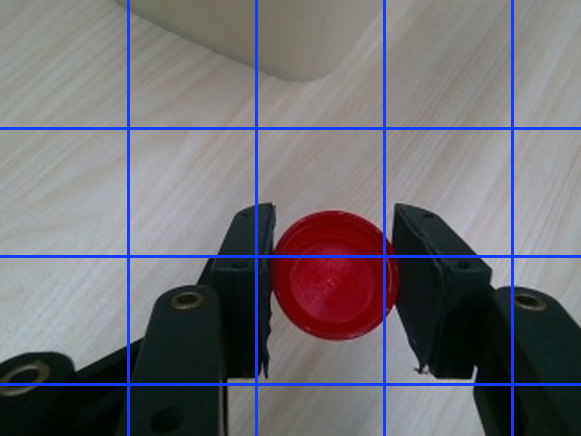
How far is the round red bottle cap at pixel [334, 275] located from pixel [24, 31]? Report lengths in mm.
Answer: approx. 215mm
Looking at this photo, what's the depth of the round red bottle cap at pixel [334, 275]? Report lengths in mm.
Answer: approx. 93mm
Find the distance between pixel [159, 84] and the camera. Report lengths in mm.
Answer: approx. 195mm
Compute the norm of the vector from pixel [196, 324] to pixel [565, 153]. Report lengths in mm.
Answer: approx. 204mm
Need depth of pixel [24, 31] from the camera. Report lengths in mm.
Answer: approx. 205mm
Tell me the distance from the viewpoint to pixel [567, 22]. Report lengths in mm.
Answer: approx. 234mm
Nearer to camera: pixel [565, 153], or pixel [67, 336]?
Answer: pixel [67, 336]
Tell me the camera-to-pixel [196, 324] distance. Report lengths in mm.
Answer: approx. 66mm
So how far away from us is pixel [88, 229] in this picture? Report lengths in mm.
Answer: approx. 162mm
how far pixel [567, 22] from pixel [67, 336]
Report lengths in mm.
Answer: approx. 311mm
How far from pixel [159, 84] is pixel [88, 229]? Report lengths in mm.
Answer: approx. 80mm
